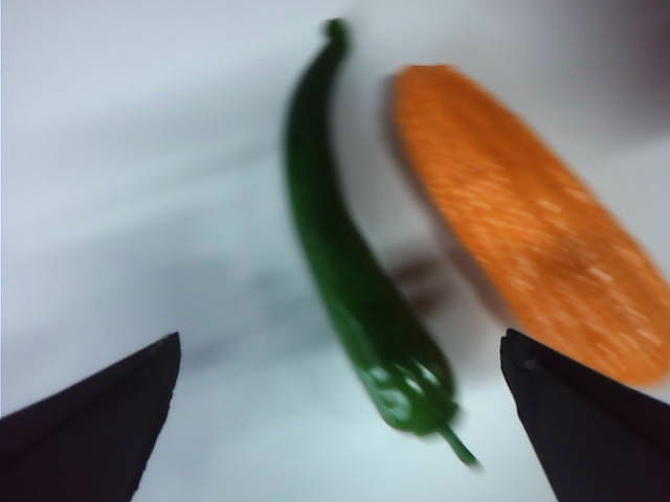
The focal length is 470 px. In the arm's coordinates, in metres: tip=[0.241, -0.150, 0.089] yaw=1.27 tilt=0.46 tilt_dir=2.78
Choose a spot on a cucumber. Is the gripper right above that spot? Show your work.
Cucumber: at (356, 272)
Spot straight below the gripper: (340, 340)
Gap right in the image ≈ 0.006 m
Gap up in the image ≈ 0.023 m
Image right, in the arm's axes = (cos(yaw), sin(yaw)) = (cos(1.27), sin(1.27)) = (0.296, 0.955)
Image up, in the arm's axes = (-sin(yaw), cos(yaw)) = (-0.955, 0.296)
Move = gap right × image right + gap up × image up = 0.006 × (0.296, 0.955) + 0.023 × (-0.955, 0.296) = (-0.020, 0.013) m
Goal = tip + move = (0.241, -0.150) + (-0.020, 0.013) = (0.221, -0.137) m
Length of the move = √((-0.020)² + 0.013²) = 0.024 m
Lined up (within 0.02 m)? 0.024 ≥ 0.02, so no
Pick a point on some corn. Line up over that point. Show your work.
Corn: at (525, 240)
Spot straight below the gripper: (340, 340)
Gap right in the image ≈ 0.061 m
Gap up in the image ≈ 0.033 m
Image right, in the arm's axes = (cos(yaw), sin(yaw)) = (cos(1.27), sin(1.27)) = (0.296, 0.955)
Image up, in the arm's axes = (-sin(yaw), cos(yaw)) = (-0.955, 0.296)
Move = gap right × image right + gap up × image up = 0.061 × (0.296, 0.955) + 0.033 × (-0.955, 0.296) = (-0.013, 0.068) m
Goal = tip + move = (0.241, -0.150) + (-0.013, 0.068) = (0.228, -0.082) m
Length of the move = √((-0.013)² + 0.068²) = 0.069 m
Lined up before moving (within 0.02 m)? 0.069 ≥ 0.02, so no
